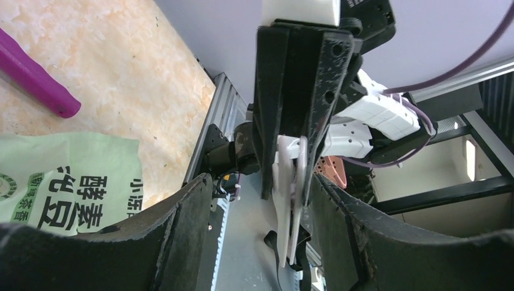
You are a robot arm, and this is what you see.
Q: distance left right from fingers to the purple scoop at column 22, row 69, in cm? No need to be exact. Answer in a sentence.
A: The side-to-side move that centers the gripper on the purple scoop at column 22, row 69 is 24 centimetres to the left.
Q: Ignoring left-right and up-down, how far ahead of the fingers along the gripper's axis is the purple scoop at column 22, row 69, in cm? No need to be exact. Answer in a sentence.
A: The axial distance from the jaws to the purple scoop at column 22, row 69 is 14 centimetres.
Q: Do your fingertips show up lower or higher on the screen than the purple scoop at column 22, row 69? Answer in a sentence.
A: In the picture, the fingertips appear lower than the purple scoop at column 22, row 69.
